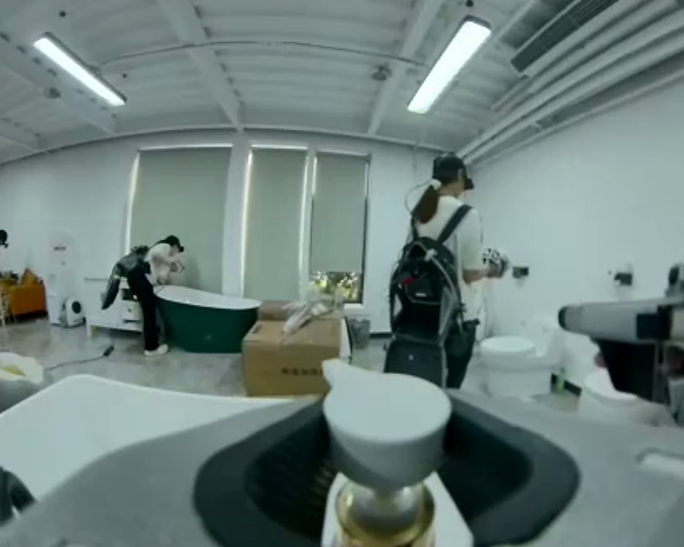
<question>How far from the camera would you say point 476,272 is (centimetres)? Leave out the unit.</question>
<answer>103</answer>
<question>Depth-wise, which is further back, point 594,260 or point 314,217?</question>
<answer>point 314,217</answer>
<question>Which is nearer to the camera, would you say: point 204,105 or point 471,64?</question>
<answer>point 471,64</answer>
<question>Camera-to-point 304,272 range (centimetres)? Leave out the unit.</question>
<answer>330</answer>
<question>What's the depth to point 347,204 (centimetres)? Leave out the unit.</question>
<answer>334</answer>
